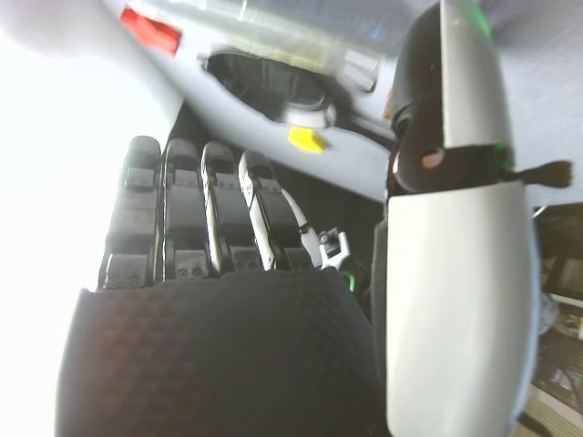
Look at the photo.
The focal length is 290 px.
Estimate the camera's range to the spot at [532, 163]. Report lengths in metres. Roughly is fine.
0.30 metres
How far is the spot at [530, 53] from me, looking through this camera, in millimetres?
175 millimetres
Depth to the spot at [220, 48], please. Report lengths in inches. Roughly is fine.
13 inches
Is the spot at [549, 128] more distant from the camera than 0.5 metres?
no
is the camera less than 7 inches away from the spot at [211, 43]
no
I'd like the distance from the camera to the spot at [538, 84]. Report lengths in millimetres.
197 millimetres
